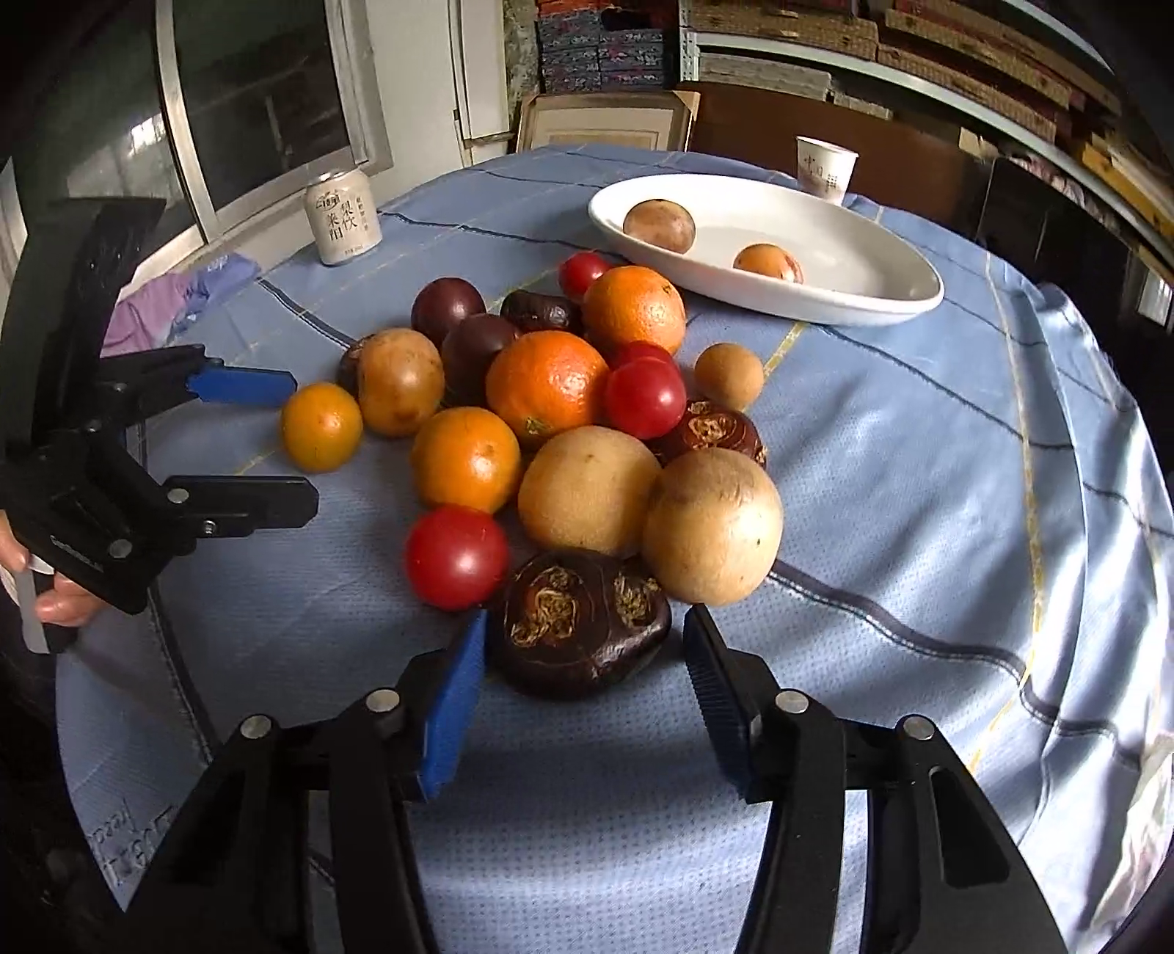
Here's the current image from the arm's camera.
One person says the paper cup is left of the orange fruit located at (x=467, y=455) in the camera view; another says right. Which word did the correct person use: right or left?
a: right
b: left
a: right
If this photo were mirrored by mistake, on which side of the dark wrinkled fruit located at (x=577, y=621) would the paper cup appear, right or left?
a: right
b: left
b: left
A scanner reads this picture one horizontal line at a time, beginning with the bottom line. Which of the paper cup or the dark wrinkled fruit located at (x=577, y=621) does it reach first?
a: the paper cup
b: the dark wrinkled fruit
b: the dark wrinkled fruit
